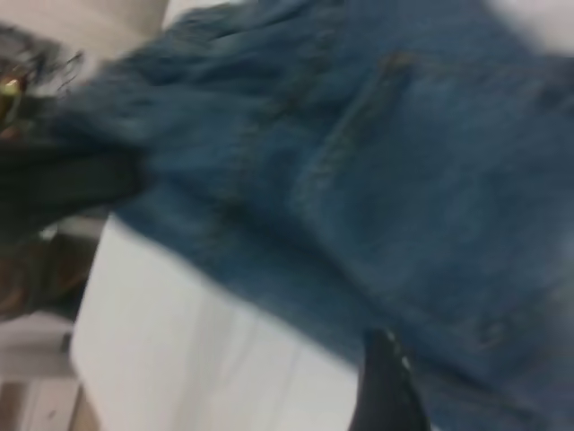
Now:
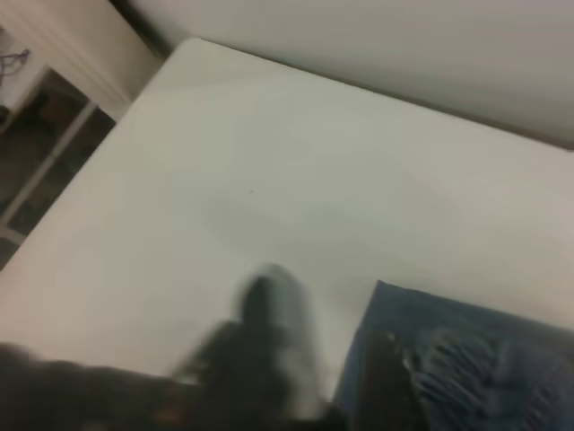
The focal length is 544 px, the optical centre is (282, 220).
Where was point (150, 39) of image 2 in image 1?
out of view
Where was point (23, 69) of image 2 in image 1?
[78, 69]
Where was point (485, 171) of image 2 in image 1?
out of view
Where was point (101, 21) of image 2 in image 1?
out of view
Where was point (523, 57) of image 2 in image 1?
out of view
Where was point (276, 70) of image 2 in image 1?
out of view
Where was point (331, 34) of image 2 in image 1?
out of view
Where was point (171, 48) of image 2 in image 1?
out of view
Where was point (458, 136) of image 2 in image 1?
out of view
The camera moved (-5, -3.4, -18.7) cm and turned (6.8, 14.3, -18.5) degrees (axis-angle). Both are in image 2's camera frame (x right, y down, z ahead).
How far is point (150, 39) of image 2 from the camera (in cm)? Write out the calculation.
Match in image 1: out of view, so can't triangulate
Depth ≈ 101.2 cm
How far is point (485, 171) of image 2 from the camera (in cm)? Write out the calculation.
Match in image 1: out of view, so can't triangulate
Depth ≈ 50.1 cm
